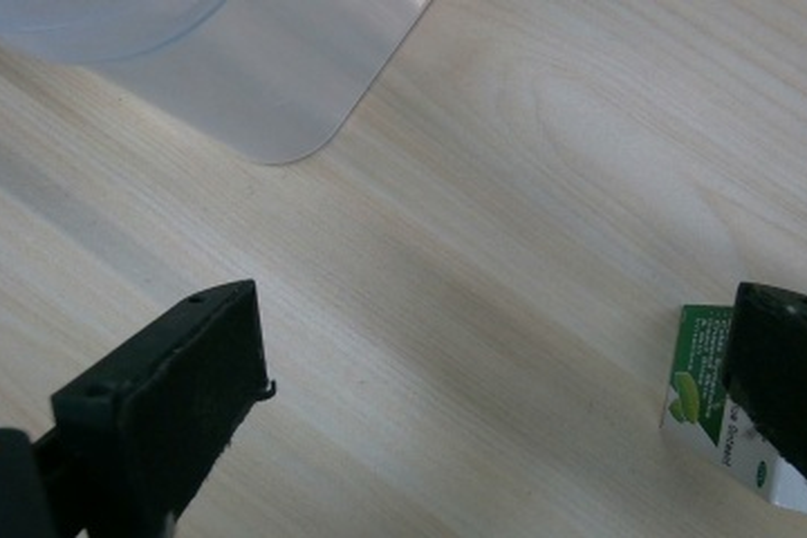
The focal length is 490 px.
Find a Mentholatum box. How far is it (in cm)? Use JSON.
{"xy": [707, 422], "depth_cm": 14.6}
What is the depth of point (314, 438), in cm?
17.4
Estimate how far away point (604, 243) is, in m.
0.175
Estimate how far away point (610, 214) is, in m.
0.175
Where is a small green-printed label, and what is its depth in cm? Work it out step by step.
Location: (707, 319)
Edge pixels: (696, 423), (703, 307)
Apparent size = √((703 − 696)² + (423 − 307)²) = 116 px
Real size ≈ 3.8 cm
Depth = focal length × real size ÷ apparent size = 490 × 3.8 ÷ 116 = 16.1 cm
